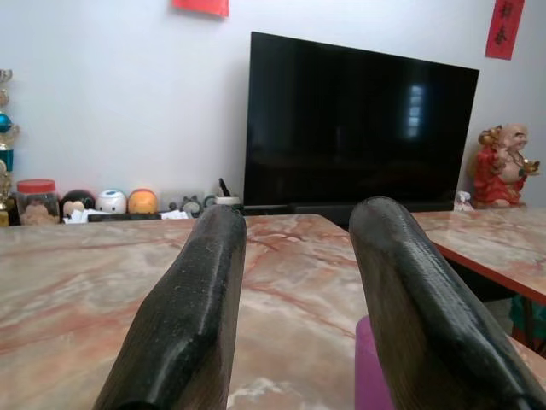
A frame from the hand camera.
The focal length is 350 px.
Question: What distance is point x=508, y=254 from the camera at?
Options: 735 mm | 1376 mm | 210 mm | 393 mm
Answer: 735 mm

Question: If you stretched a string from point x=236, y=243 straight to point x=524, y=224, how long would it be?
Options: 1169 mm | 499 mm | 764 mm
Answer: 1169 mm

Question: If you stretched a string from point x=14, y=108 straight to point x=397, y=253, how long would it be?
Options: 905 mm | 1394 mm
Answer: 1394 mm

